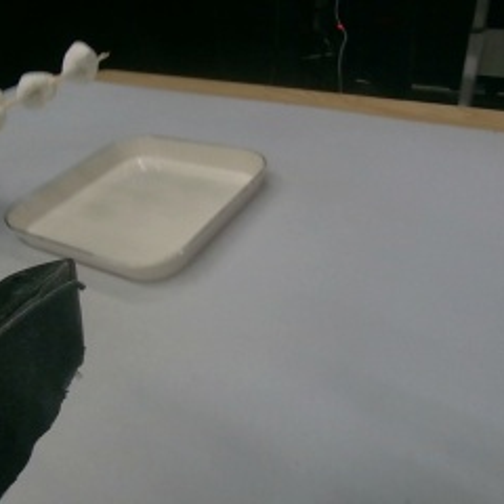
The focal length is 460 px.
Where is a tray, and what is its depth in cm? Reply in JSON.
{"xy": [127, 215], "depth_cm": 33.0}
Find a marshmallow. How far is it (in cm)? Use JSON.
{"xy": [38, 82], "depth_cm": 28.8}
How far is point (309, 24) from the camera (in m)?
1.68
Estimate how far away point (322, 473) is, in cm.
17.3
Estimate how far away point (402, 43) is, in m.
1.65
